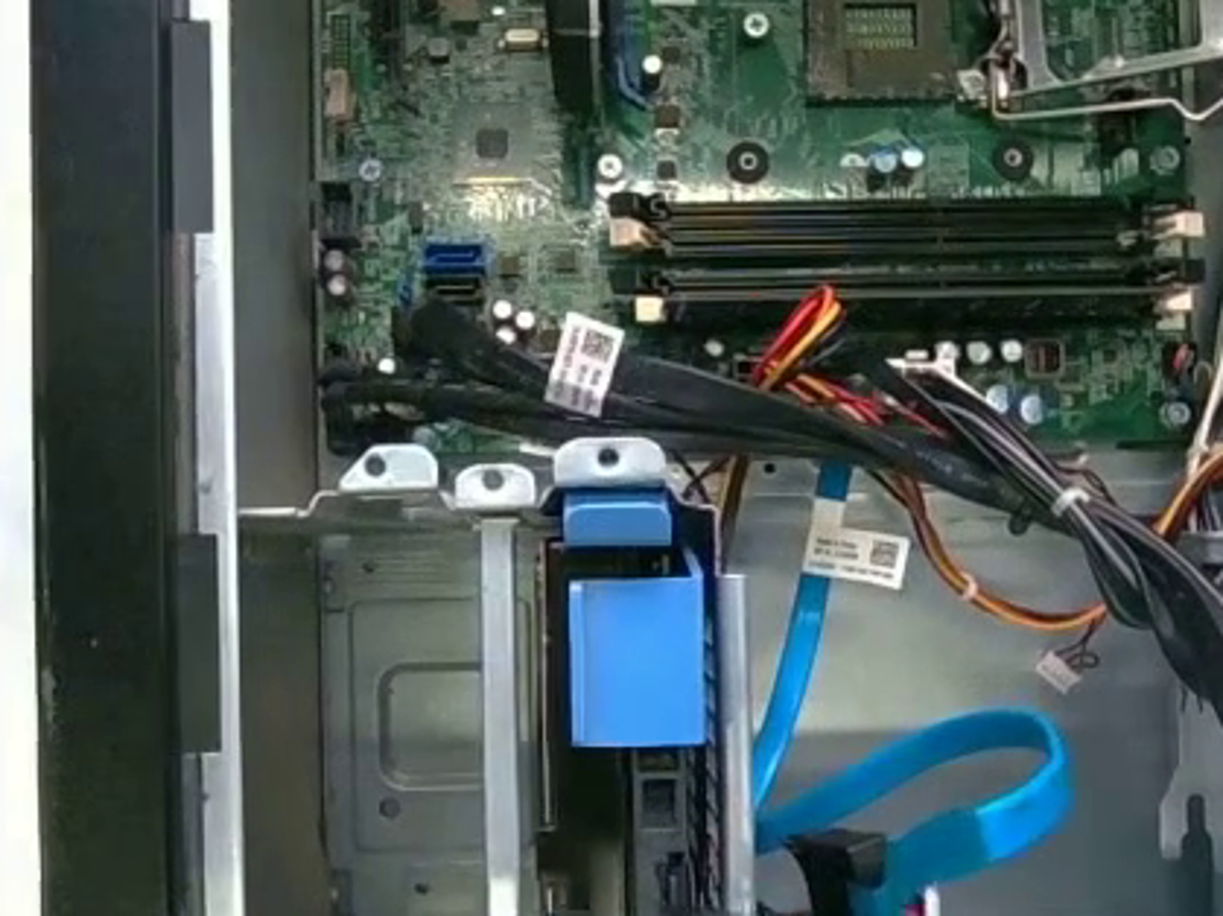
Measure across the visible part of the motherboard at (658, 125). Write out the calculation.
Physical span ≈ 24.3 cm
Endpoints: (322, 125), (1186, 125)
Span in the image = 1186 − 322 = 864 px
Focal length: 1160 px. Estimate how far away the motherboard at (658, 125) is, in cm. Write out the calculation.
Depth = focal length × physical span ÷ span in the image = 1160 × 24.3 ÷ 864 = 32.6 cm
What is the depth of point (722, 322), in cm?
31.3
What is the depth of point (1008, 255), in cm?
31.9
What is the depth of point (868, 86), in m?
0.32
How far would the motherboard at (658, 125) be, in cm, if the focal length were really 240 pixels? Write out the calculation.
Depth = focal length × physical span ÷ span in the image = 240 × 24.3 ÷ 864 = 6.8 cm
